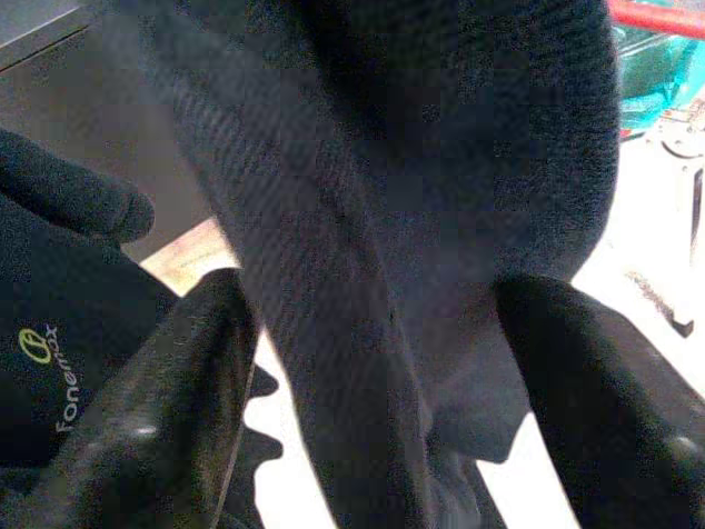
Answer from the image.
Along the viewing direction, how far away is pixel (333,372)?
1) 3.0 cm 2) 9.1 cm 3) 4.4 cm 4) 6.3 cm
4
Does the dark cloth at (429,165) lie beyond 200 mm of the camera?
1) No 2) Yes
1
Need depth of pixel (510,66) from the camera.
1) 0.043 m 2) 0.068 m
2
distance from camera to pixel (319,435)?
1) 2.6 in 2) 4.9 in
1
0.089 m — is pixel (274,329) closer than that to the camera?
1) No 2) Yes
2
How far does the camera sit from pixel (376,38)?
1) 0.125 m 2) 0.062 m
2
